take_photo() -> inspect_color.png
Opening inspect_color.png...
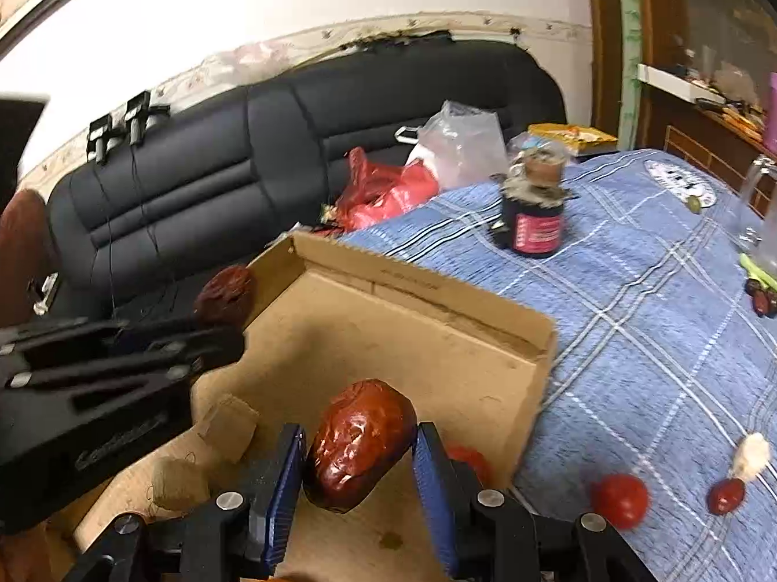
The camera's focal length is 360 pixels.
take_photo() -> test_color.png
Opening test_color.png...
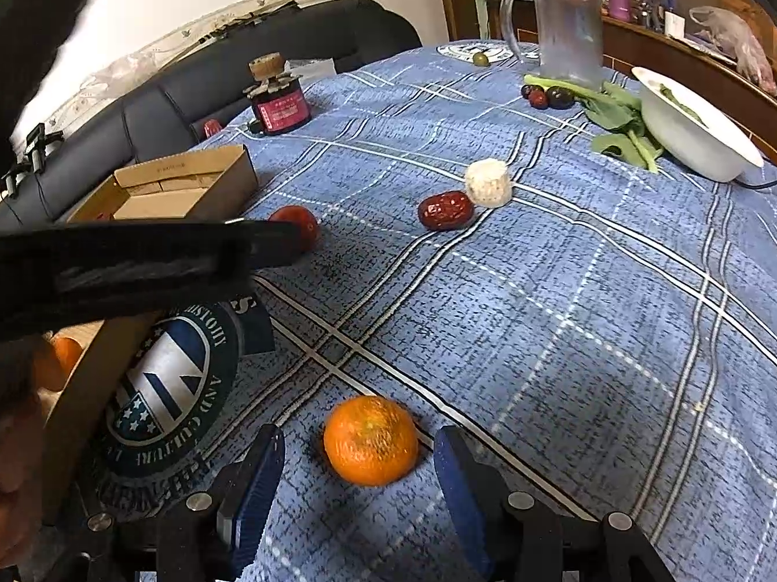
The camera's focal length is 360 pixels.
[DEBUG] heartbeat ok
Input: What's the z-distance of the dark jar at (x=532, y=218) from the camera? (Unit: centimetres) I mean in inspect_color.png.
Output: 24.4 cm
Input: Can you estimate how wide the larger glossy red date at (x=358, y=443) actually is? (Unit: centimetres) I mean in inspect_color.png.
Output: 2.8 cm
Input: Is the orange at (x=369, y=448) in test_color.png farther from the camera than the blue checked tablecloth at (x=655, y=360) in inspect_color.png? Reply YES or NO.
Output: NO
